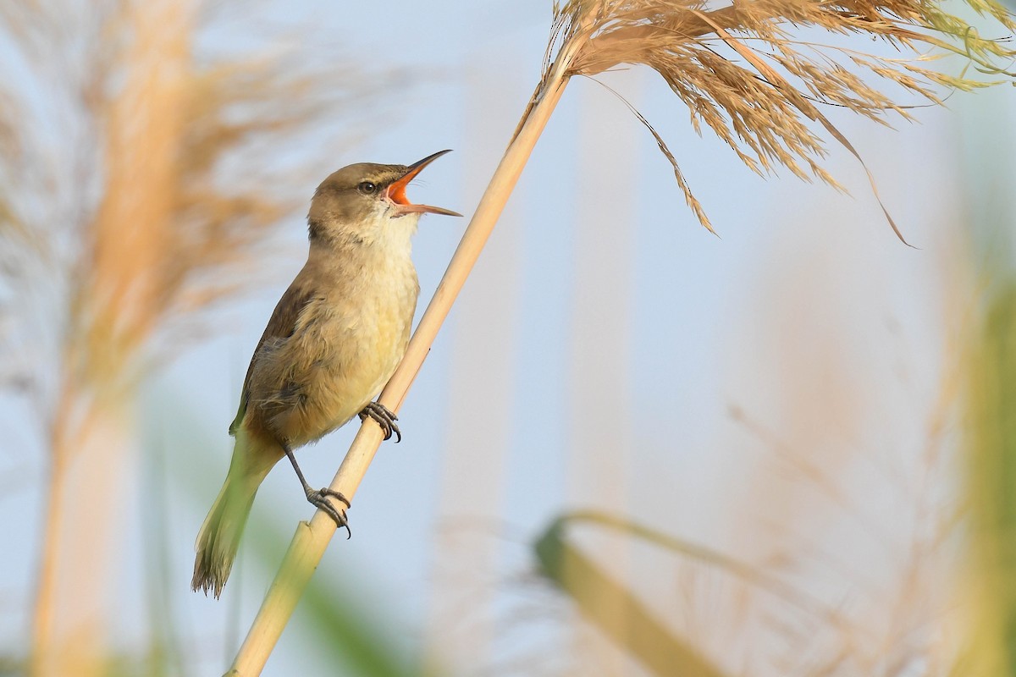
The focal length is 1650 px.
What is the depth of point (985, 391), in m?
0.25
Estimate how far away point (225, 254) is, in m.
0.48
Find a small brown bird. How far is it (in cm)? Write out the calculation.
Pixel: (322, 345)
Endpoints: (212, 591), (435, 153)
Apparent size = sqrt((435 - 212)**2 + (591 - 153)**2) = 492 px
Actual size ~ 15.0 cm
Depth = focal length * actual size / apparent size = 1650 * 15.0 / 492 = 50.3 cm
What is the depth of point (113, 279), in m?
0.40
